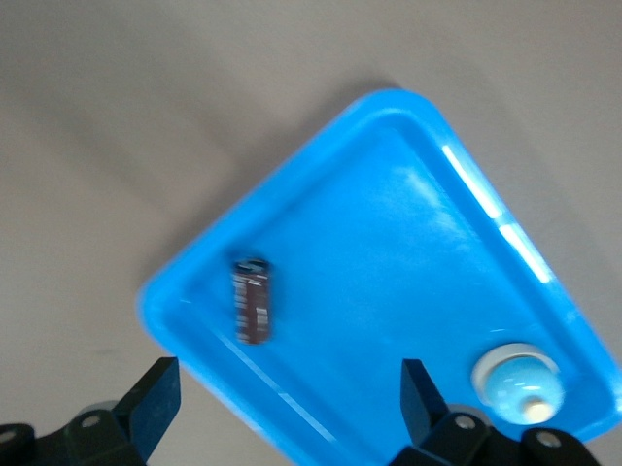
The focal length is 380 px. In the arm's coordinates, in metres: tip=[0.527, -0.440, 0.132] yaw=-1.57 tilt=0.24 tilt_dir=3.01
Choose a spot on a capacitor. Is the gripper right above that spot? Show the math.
Capacitor: at (254, 300)
Spot straight below the gripper: (306, 260)
Offset right in the image ≈ -0.037 m
Offset up in the image ≈ -0.022 m
Image right, in the arm's axes = (cos(yaw), sin(yaw)) = (cos(-1.57), sin(-1.57)) = (0.001, -1.000)
Image up, in the arm's axes = (-sin(yaw), cos(yaw)) = (1.000, 0.001)
Move = offset right × image right + offset up × image up = -0.037 × (0.001, -1.000) + (-0.022) × (1.000, 0.001) = (-0.022, 0.037) m
Goal = tip + move = (0.527, -0.440) + (-0.022, 0.037) = (0.505, -0.403) m
Length of the move = √((-0.022)² + 0.037²) = 0.043 m
Lined up (within 0.02 m)? 0.043 ≥ 0.02, so no
